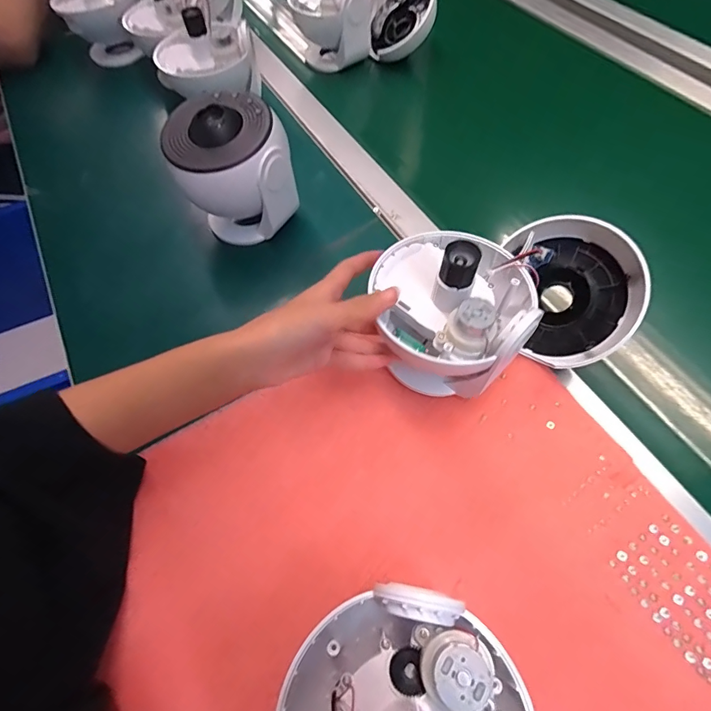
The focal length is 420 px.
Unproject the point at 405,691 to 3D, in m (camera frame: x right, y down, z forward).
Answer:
(0.024, 0.160, 0.198)

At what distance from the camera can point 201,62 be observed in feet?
1.682

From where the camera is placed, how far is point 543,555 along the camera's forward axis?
28.5cm

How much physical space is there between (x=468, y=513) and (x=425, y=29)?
0.624 metres

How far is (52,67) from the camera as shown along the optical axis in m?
0.642

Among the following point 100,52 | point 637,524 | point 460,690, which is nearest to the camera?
point 460,690

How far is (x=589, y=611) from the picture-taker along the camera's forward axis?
0.267 meters

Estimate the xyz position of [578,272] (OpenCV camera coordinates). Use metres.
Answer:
(0.186, -0.069, 0.346)

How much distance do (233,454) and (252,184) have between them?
0.803 ft

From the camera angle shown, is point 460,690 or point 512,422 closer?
point 460,690

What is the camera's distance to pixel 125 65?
645 mm

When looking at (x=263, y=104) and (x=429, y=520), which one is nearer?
(x=429, y=520)

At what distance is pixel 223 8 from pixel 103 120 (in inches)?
10.14

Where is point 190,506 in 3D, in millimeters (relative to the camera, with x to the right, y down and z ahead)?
(-125, 115, 318)

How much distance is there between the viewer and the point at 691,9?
4.160 ft

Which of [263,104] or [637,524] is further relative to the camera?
[263,104]

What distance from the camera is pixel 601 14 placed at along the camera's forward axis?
2.253 feet

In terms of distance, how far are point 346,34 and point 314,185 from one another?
0.242 m

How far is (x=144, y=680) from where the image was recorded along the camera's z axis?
264mm

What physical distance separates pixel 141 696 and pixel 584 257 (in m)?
0.445

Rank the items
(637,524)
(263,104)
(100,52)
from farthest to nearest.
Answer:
(100,52) → (263,104) → (637,524)

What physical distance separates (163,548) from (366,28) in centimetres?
67.0

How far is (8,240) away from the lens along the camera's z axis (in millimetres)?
835
